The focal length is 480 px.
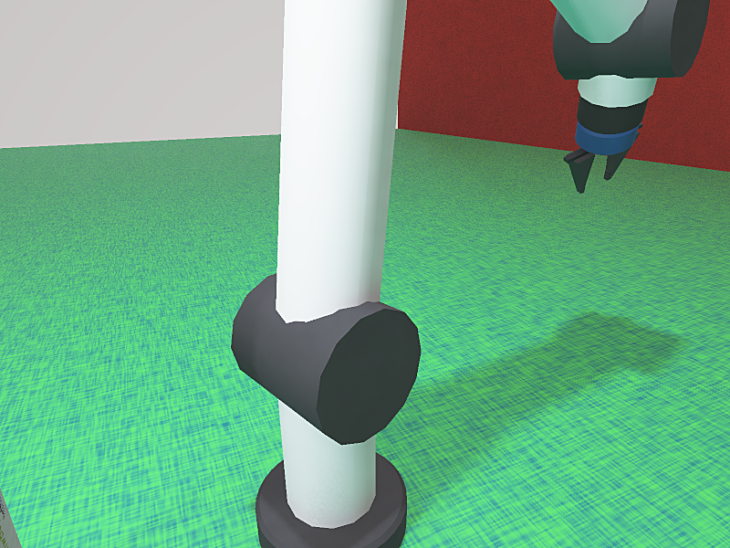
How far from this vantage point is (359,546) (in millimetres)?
385

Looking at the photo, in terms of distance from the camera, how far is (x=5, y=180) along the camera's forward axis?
2.274 m

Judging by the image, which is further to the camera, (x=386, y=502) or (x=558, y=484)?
(x=558, y=484)

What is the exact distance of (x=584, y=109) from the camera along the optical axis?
22.25 inches

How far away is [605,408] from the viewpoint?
1.976 ft

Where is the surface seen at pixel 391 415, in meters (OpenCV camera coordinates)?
(0.020, 0.110, 0.375)

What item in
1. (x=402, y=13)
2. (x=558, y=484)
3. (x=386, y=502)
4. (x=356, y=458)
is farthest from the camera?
(x=558, y=484)

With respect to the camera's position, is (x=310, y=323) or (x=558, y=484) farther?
(x=558, y=484)

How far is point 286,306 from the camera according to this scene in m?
0.345

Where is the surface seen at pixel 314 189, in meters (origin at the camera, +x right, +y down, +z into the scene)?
(-0.033, -0.055, 0.314)

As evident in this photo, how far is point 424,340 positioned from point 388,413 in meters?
0.409

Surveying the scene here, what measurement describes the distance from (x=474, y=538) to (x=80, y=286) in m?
0.926

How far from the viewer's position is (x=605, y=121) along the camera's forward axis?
554 mm

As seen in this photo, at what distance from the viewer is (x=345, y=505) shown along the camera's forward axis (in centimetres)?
39.7

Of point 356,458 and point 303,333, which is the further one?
point 356,458

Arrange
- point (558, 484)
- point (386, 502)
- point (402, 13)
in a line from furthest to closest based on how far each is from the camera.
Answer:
point (558, 484)
point (386, 502)
point (402, 13)

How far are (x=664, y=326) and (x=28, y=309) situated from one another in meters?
1.137

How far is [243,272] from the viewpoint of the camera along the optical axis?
1.072 meters

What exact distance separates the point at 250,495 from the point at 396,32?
0.434m

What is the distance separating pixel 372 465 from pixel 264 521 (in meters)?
0.103

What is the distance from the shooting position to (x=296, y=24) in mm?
296

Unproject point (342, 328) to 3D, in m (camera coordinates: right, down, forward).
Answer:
(-0.015, 0.036, 0.321)

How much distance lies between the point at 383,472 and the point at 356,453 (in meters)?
0.091
